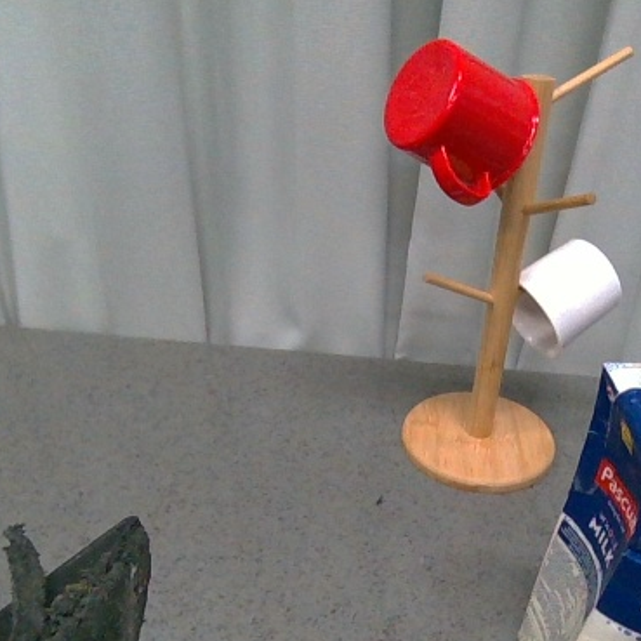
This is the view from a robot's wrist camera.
What's the left/right, up/down, in/out move that gets the jaws onto the red cup?
46 mm to the right, 16 mm up, 353 mm forward.
